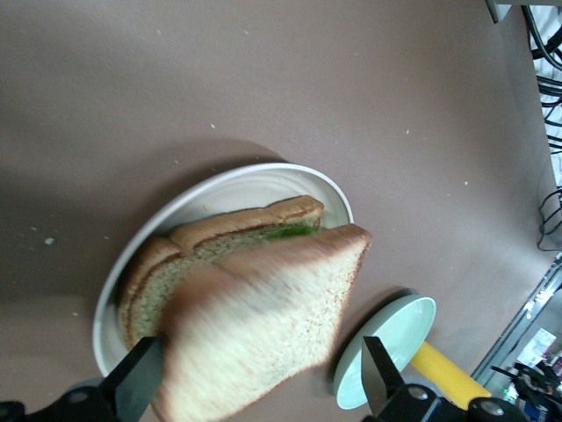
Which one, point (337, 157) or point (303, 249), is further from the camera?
point (337, 157)

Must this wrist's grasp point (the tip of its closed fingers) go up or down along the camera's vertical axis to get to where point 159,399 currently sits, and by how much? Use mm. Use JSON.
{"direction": "down", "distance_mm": 24}

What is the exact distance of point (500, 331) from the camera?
116.8 centimetres

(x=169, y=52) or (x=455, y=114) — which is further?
(x=455, y=114)

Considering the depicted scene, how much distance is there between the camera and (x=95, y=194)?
0.17 m

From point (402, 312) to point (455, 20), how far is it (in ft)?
1.19

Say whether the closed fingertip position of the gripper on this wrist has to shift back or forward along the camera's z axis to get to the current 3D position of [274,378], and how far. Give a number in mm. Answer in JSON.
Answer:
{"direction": "forward", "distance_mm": 31}

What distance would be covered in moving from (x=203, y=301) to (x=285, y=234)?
0.297 feet

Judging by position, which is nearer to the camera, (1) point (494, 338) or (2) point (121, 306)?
(2) point (121, 306)

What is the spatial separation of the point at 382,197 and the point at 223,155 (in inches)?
7.16

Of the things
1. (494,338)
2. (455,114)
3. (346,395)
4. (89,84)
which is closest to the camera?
(89,84)

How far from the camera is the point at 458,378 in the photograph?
55.7 cm

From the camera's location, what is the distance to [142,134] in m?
0.17

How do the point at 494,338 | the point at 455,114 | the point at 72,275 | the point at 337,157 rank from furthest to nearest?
1. the point at 494,338
2. the point at 455,114
3. the point at 337,157
4. the point at 72,275

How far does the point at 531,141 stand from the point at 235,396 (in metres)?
0.55

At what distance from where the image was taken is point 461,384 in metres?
0.55

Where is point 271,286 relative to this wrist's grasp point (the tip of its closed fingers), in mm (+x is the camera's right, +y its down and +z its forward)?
(4, -26, 7)

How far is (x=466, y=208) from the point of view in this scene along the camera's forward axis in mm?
468

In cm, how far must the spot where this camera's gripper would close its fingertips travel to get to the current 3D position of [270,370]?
3.4

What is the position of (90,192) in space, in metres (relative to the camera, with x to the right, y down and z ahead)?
(-0.097, -0.011, 0.169)

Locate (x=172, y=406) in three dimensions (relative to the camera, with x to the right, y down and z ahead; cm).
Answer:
(-5.2, 9.0, 15.8)

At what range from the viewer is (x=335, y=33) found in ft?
0.69

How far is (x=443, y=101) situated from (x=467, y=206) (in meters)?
0.21

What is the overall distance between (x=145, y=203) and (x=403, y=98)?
0.713 ft

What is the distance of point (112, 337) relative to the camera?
19.4 centimetres

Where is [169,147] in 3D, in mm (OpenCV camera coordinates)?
(-61, -36, 182)

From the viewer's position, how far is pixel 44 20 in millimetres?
130
